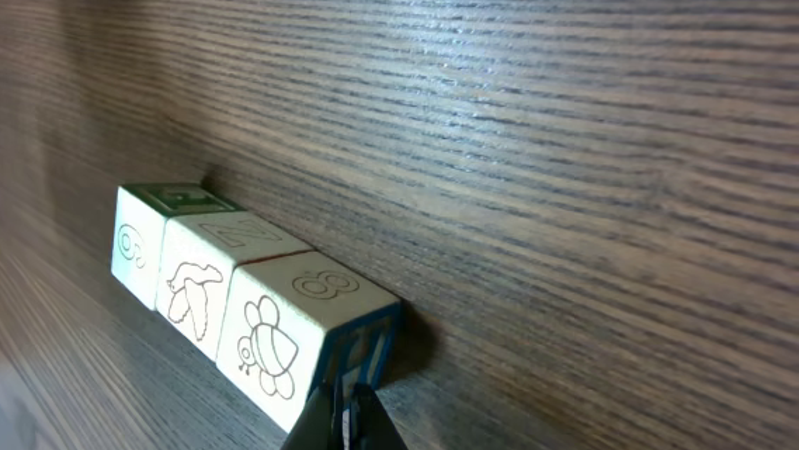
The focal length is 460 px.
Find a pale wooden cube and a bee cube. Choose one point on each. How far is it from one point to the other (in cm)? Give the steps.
Pale wooden cube: at (311, 315), depth ≈ 9.3 cm
Bee cube: at (150, 203), depth ≈ 12.9 cm
Gap in the image plane ≈ 5.4 cm
Depth gap = 12.9 - 9.3 = 3.6 cm
Total distance = √(gap in the image plane² + depth gap²) = √(5.4² + 3.6²) = 6.5 cm
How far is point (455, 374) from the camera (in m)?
0.11
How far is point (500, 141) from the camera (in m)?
0.09
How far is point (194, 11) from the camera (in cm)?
15.4
